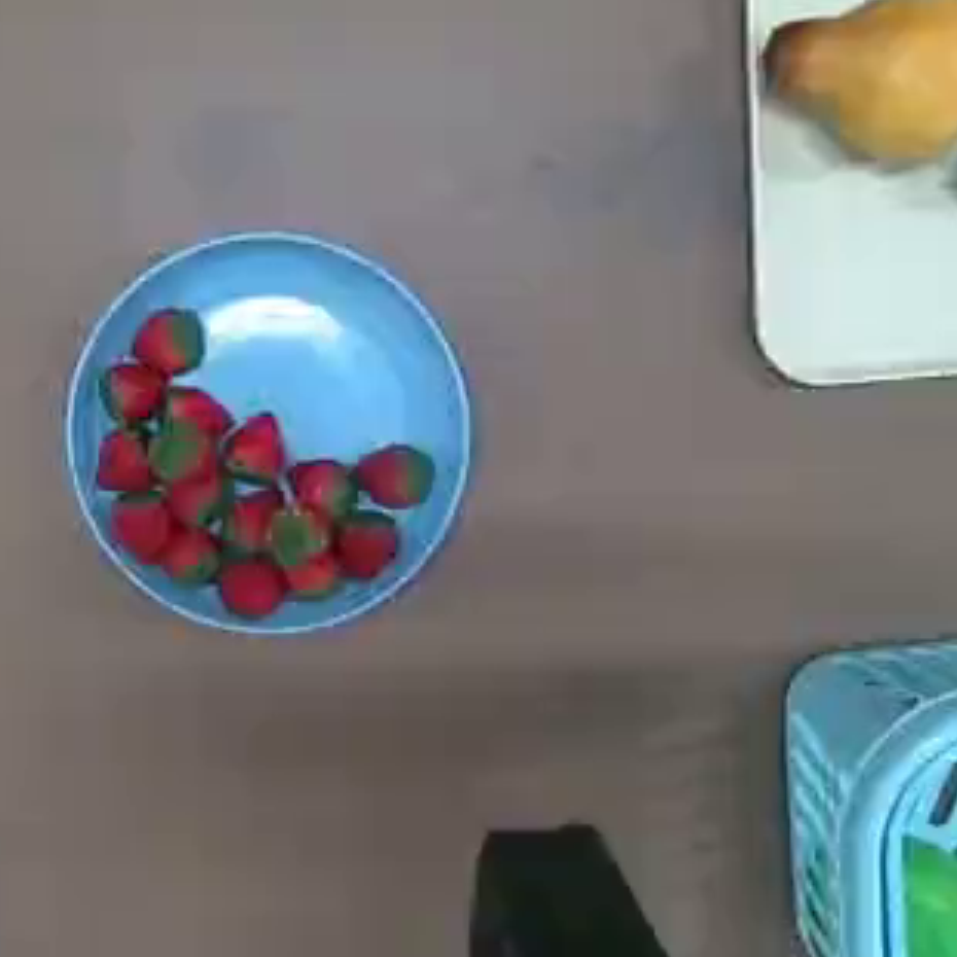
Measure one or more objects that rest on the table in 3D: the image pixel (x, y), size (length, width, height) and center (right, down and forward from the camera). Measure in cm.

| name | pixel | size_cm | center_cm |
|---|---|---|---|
| blue bowl | [313, 331] | [19.6, 19.4, 1.9] | [-10.4, -2.3, 59.3] |

